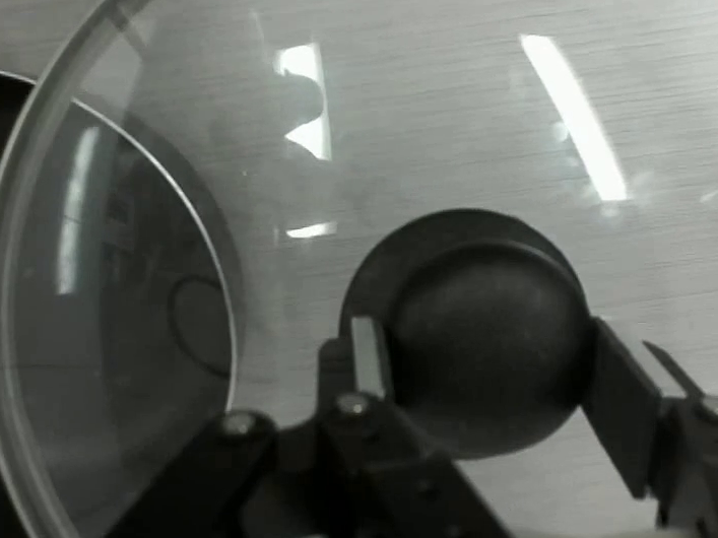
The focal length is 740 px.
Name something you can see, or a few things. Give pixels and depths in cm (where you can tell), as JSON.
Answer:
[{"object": "dark knob", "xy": [487, 351], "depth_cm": 15.6}, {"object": "glass lid", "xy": [436, 150]}]

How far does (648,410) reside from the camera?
0.136 m

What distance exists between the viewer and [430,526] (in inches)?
3.56

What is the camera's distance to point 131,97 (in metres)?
0.203

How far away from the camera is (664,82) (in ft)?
1.387

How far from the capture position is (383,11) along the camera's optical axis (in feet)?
1.348

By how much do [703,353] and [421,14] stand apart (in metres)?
0.263

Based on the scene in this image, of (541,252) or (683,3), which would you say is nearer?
(541,252)

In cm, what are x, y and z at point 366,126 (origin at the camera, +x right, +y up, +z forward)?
(0.4, 8.0, 42.0)

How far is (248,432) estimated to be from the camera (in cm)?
11.4

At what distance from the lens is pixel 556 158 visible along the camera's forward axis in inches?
16.96

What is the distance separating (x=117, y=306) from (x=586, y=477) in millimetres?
360

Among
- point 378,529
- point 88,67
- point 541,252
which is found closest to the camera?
point 378,529

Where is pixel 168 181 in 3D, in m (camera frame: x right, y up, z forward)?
(-0.053, 0.024, 0.205)

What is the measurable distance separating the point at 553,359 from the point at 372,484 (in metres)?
0.071

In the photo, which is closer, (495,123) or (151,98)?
(151,98)

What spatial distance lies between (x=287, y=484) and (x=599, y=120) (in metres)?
0.366

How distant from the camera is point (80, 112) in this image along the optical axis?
0.202 meters
